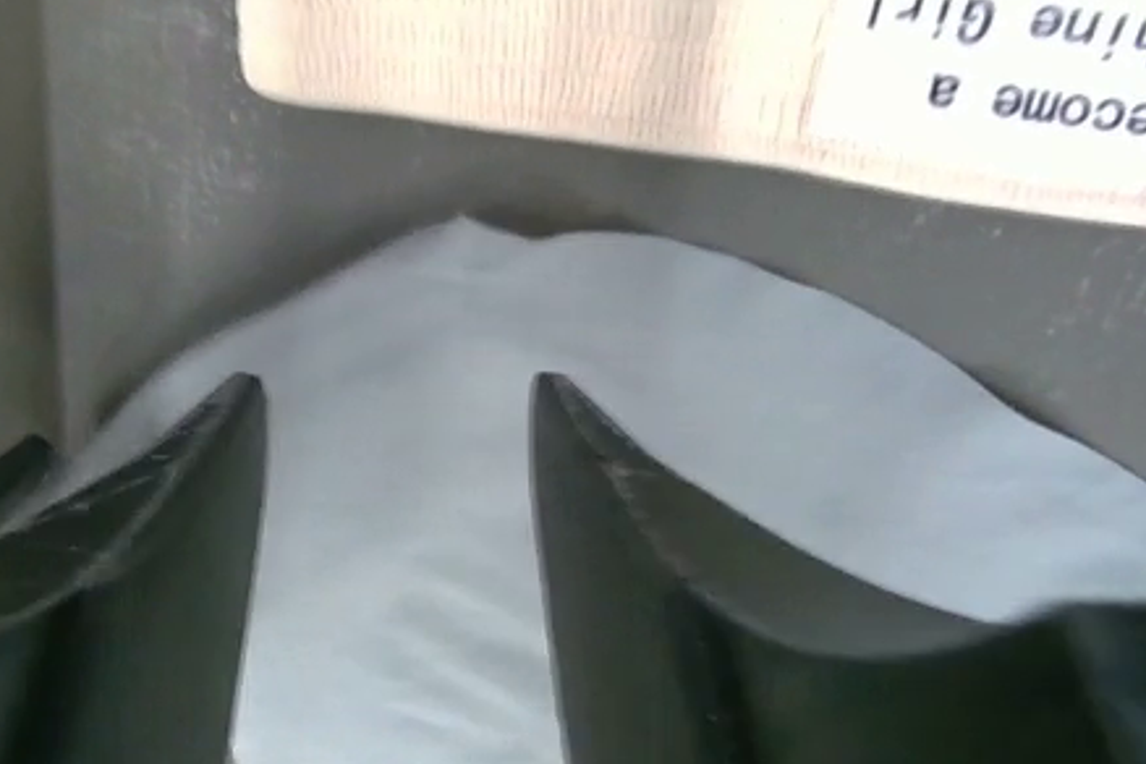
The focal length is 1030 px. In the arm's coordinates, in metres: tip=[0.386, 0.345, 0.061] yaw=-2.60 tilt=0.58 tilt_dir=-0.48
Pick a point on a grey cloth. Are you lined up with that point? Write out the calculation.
Grey cloth: at (399, 741)
Where the gripper would land: (475, 285)
Offset right in the image ≈ -0.016 m
Offset up in the image ≈ -0.124 m
Image right, in the arm's axes = (cos(yaw), sin(yaw)) = (cos(-2.60), sin(-2.60)) = (-0.857, -0.516)
Image up, in the arm's axes = (-sin(yaw), cos(yaw)) = (0.516, -0.857)
Move = offset right · image right + offset up · image up = -0.016 · (-0.857, -0.516) + (-0.124) · (0.516, -0.857) = (-0.050, 0.115) m
New position = tip + move = (0.386, 0.345) + (-0.050, 0.115) = (0.336, 0.460) m
Distance to move = √((-0.050)² + 0.115²) = 0.125 m
Lined up (within 0.02 m)? 0.125 ≥ 0.02, so no
